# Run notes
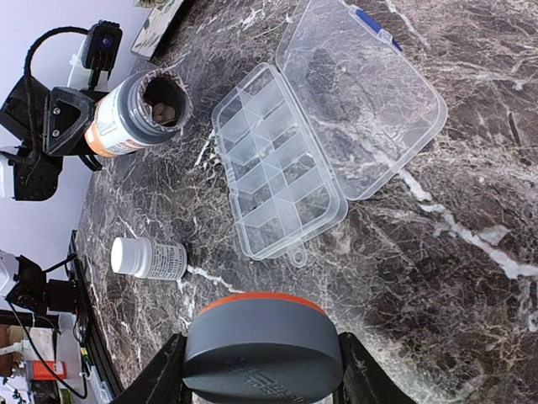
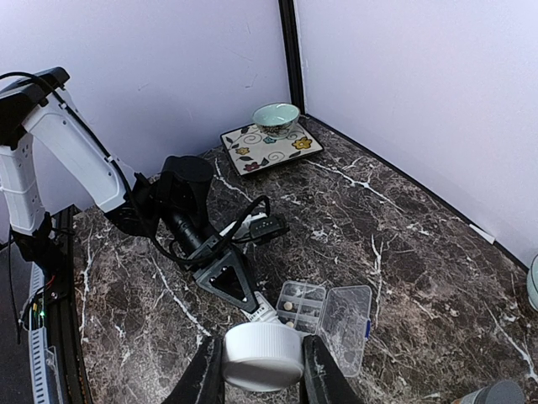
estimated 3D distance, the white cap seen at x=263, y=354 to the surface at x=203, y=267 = 293mm.
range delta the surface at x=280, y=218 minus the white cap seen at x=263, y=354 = 309mm.
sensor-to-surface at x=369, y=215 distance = 506mm.
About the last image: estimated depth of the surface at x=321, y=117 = 802mm.
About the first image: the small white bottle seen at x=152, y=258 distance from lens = 209mm.
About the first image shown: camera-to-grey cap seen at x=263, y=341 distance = 66mm.
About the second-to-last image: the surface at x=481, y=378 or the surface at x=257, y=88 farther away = The surface at x=257, y=88.
